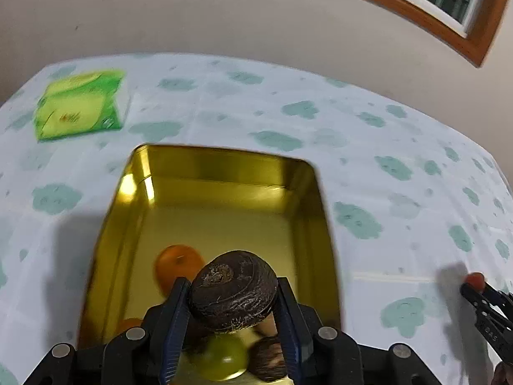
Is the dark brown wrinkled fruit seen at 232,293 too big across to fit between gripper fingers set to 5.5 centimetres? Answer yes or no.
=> no
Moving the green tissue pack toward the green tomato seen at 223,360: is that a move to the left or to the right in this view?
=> right
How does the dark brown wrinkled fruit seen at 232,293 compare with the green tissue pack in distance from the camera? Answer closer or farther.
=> closer
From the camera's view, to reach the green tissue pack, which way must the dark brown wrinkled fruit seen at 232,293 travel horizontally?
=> left
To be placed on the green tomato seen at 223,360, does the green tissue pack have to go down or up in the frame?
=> down
